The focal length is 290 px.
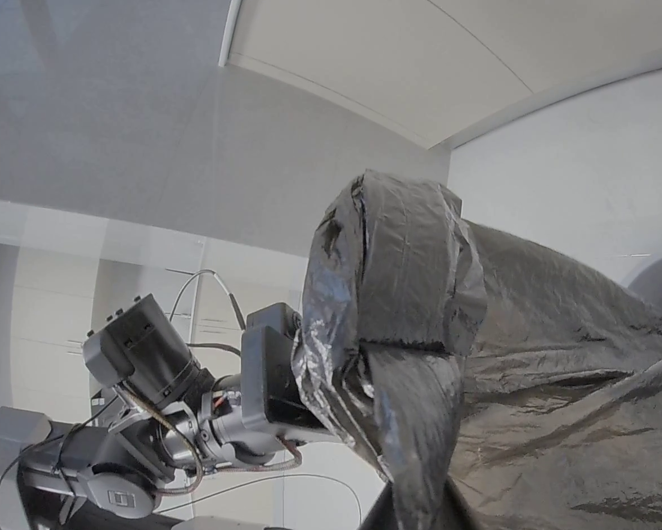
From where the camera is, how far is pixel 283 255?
0.760 metres

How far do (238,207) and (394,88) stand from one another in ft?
1.611

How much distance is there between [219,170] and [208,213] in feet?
0.350

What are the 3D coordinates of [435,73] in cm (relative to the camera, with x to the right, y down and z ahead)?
(21.9, -47.0, 62.4)

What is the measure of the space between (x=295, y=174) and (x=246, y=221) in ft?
0.570

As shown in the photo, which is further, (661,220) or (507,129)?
(507,129)

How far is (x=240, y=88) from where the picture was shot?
0.730 meters

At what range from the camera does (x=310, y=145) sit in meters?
0.786

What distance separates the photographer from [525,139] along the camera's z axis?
2.240 ft

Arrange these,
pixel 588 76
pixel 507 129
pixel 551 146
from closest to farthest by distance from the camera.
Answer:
pixel 588 76, pixel 551 146, pixel 507 129

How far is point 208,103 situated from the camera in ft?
2.296

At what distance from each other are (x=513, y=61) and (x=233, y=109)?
25.88 inches

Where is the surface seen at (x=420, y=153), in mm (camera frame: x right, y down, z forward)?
(276, -376, 918)

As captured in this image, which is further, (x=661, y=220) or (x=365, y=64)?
(x=365, y=64)

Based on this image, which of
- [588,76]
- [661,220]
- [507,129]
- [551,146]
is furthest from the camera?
[507,129]

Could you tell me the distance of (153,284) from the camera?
2.140 m

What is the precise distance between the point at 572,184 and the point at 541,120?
9.64 inches

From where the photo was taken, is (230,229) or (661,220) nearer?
(661,220)

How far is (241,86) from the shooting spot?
730 millimetres

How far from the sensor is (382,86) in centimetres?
71.7

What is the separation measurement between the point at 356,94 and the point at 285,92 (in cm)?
18.9

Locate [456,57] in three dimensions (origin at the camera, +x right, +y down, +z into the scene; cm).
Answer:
(24.4, -47.8, 55.3)

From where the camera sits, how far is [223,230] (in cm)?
69.5
